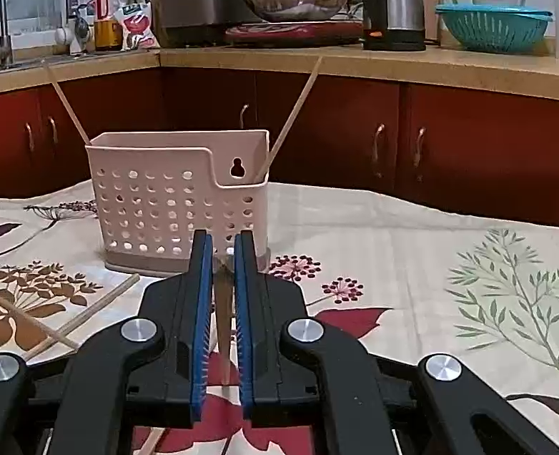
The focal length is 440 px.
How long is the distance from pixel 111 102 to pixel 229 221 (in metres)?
0.80

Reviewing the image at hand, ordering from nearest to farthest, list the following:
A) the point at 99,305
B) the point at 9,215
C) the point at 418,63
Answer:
the point at 99,305 < the point at 9,215 < the point at 418,63

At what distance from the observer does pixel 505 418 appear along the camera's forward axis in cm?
6.5

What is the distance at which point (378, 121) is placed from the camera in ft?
2.57

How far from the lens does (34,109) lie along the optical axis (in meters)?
0.89

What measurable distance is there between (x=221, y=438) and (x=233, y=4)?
1212 millimetres

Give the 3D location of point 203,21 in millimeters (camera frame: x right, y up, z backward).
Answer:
(-216, 595, -1171)

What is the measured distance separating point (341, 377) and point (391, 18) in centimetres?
92.4

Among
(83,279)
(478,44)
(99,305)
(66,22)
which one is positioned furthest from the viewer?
(66,22)

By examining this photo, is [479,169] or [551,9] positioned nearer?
[479,169]

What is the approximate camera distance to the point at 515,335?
1.171ft

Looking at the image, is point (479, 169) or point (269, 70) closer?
point (479, 169)

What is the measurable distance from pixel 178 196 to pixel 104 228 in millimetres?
101

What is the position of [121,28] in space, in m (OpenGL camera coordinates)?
(-0.530, 0.658, -1.305)

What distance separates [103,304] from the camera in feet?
1.35

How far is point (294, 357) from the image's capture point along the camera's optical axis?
84 mm

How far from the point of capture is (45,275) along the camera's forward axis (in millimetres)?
450

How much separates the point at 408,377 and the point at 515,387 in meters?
0.29

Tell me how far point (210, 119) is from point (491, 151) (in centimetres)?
69.3

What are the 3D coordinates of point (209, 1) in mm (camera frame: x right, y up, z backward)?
(-197, 651, -1148)

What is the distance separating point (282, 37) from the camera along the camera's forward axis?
994 mm

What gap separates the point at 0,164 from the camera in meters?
0.86
